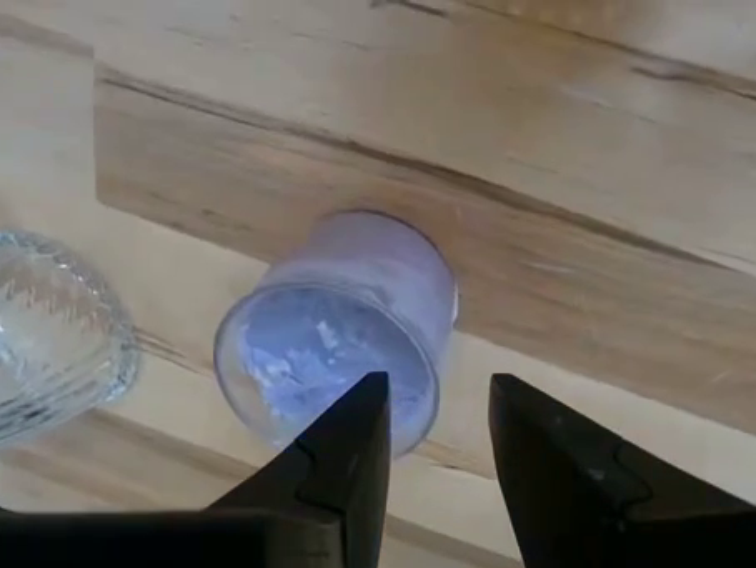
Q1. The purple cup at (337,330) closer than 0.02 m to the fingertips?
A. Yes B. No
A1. B

